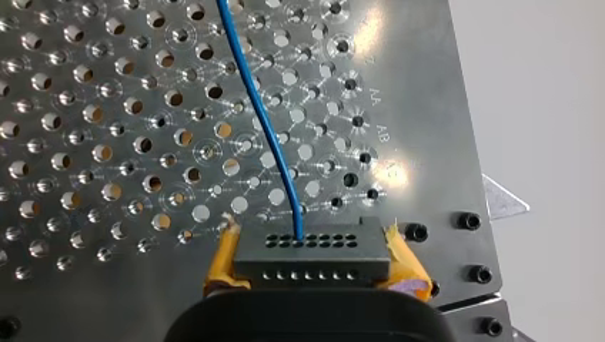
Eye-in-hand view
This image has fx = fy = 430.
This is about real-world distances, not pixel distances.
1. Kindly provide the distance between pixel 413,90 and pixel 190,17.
~121 mm
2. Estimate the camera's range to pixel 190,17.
~217 mm
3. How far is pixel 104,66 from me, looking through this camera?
~213 mm
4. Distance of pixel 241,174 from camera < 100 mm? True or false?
false
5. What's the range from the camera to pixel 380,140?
~229 mm
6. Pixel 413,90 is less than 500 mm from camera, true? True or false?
true
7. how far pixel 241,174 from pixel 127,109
~65 mm
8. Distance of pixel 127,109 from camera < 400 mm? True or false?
true
